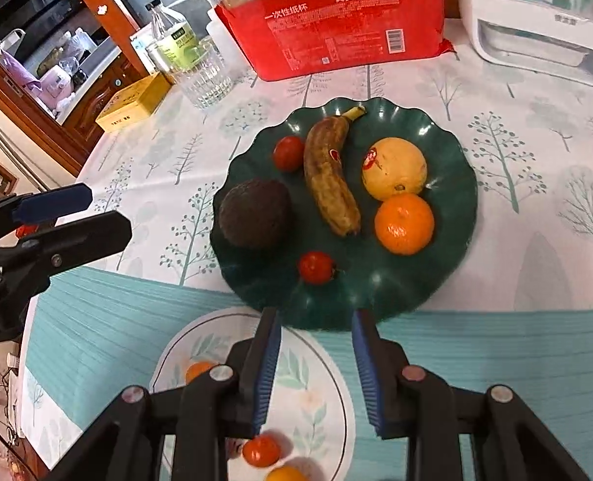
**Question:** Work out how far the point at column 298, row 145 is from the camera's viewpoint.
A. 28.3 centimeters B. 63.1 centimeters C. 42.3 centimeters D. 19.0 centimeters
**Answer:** A.

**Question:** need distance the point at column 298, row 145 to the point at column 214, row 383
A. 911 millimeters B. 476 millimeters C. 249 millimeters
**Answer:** C.

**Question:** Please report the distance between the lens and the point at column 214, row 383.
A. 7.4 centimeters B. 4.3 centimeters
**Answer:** A.

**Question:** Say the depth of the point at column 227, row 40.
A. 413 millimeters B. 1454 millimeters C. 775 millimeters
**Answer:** A.

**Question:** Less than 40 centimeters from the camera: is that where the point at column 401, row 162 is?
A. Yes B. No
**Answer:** A.

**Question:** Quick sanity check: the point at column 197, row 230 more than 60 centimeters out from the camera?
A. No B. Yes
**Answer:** A.

